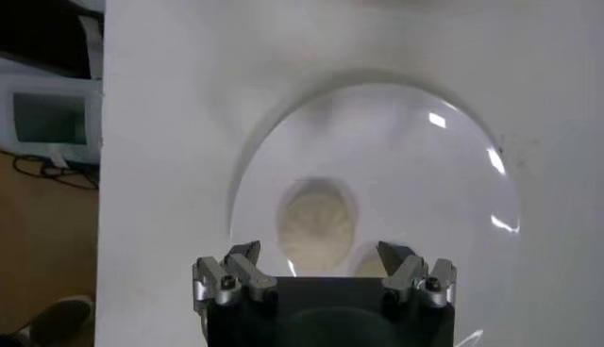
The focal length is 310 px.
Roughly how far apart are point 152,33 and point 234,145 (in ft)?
0.472

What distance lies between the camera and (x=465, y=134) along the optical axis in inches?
12.92

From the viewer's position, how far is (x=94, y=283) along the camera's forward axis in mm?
1012

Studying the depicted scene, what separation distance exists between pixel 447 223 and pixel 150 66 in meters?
0.364

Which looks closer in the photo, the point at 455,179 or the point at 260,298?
the point at 260,298

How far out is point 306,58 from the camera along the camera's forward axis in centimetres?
33.5

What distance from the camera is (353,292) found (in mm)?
153

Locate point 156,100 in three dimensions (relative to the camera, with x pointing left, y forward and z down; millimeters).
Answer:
(155, 320, -77)

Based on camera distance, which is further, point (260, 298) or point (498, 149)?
point (498, 149)

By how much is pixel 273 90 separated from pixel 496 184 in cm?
26.8

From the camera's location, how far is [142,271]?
1.038 ft

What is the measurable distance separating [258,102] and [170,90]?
0.092 metres

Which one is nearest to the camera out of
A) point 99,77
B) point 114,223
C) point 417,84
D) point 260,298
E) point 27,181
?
point 260,298

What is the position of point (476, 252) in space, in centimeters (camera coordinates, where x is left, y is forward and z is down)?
(-19.5, 35.0, 8.8)

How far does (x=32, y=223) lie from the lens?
3.223 ft

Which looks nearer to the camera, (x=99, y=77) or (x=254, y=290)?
(x=254, y=290)

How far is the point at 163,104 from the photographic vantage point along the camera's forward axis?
12.62 inches

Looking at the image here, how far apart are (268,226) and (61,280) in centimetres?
106.5

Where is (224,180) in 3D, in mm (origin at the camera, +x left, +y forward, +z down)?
(86, 326, 6)

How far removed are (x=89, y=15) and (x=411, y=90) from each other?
0.823 metres

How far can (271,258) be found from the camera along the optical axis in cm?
32.1

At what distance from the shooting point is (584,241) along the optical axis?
37.0cm

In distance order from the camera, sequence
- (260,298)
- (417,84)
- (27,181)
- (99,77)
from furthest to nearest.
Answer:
(27,181) → (99,77) → (417,84) → (260,298)
